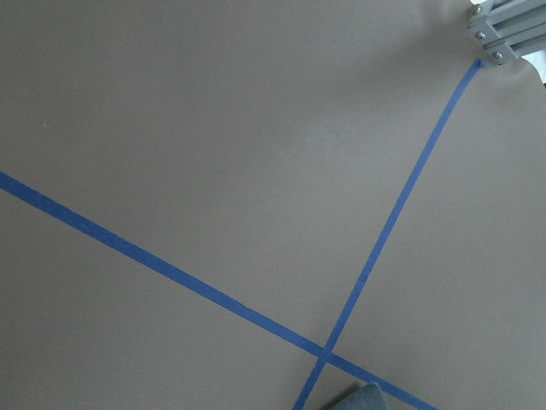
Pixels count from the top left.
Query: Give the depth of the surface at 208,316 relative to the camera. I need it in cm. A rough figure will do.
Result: Roughly 33 centimetres from the viewpoint.
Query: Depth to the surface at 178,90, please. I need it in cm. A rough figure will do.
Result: Roughly 31 centimetres.
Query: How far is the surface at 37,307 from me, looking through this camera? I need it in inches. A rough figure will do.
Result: It's about 11 inches away.
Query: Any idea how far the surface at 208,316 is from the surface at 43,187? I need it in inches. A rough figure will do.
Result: My estimate is 6 inches.
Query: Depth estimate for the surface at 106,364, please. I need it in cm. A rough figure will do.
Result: The camera is 30 centimetres from the surface at 106,364.
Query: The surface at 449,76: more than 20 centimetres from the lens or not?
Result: yep
